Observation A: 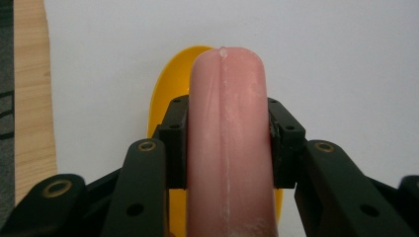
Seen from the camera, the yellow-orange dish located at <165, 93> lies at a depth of 5.3 inches.
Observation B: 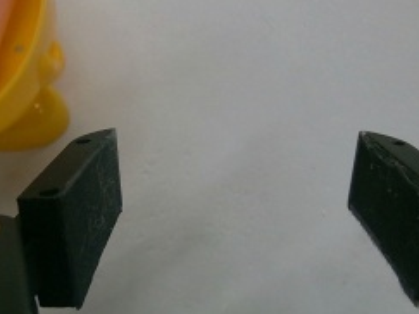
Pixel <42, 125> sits 5.7 inches from the camera.
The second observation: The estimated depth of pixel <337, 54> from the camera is 8.0 inches.
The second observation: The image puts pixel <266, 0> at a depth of 8.5 inches.
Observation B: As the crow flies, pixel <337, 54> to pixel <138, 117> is 4.5 inches.
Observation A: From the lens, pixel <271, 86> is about 7.8 inches away.
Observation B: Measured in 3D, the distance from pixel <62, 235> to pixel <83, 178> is 0.6 inches.
